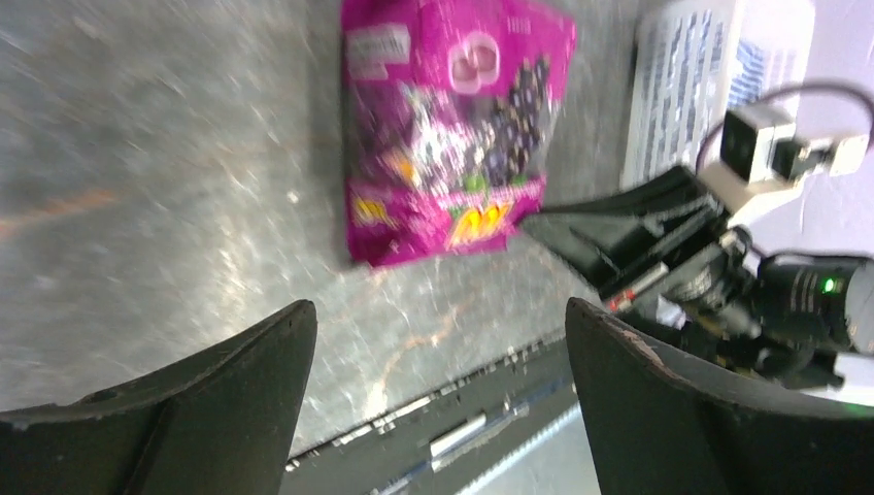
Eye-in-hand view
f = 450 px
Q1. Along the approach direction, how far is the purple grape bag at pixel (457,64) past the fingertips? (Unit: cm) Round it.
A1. About 12 centimeters.

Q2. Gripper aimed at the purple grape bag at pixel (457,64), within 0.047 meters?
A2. Yes.

